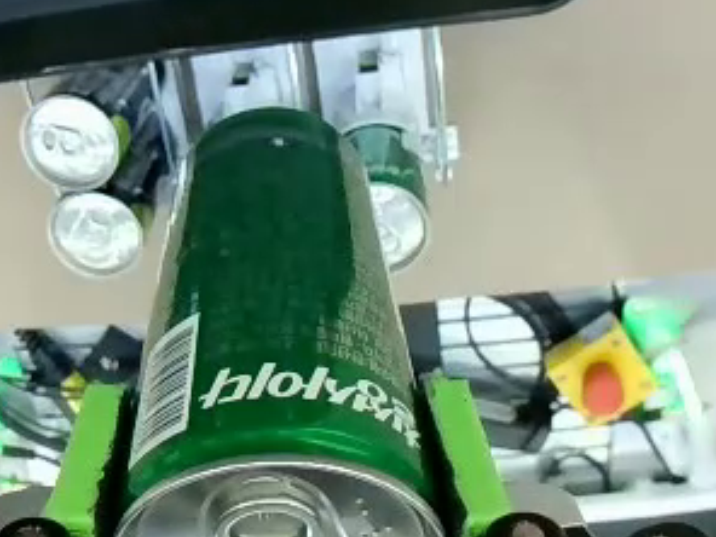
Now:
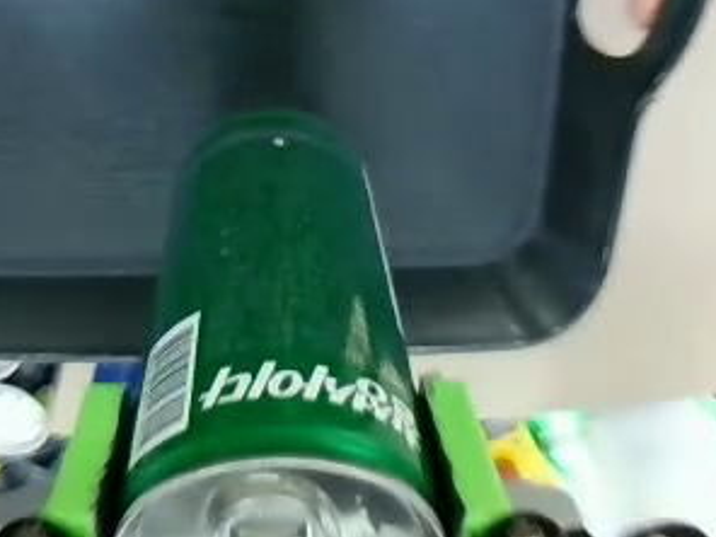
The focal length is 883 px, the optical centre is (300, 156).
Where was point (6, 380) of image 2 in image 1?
[96, 193]
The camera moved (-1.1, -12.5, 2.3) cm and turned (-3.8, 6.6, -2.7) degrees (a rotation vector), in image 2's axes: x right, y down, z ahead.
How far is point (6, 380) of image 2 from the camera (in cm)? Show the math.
In image 1: (96, 193)
Lens distortion: too large to triangulate
Depth by eye ~ 40.2 cm
